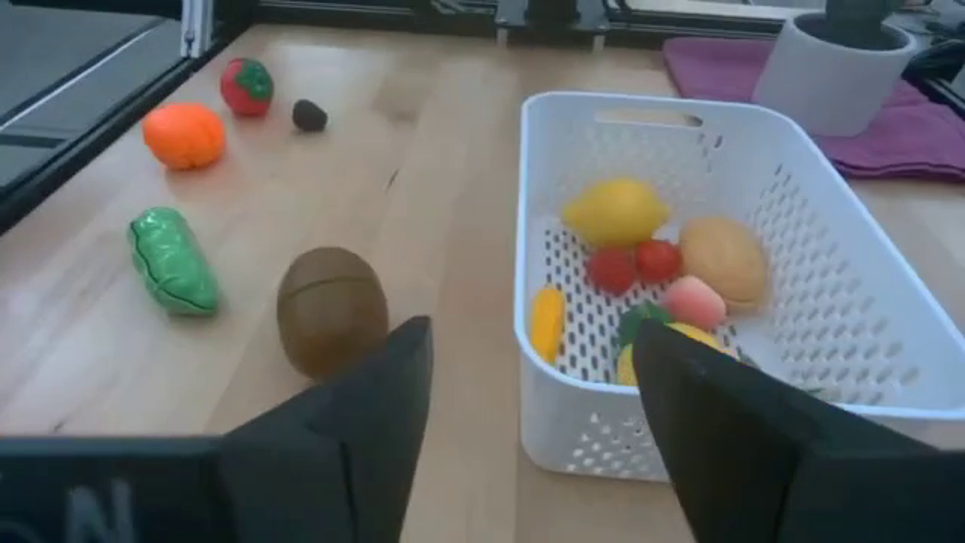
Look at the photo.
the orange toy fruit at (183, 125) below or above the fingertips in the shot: above
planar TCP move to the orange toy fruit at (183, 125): 22.5 cm left, 2.9 cm up
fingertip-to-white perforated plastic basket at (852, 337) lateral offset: 14.9 cm right
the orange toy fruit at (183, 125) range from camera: 34.7 cm
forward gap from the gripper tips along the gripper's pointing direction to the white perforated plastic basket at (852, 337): 8.9 cm
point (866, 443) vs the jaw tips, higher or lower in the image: lower
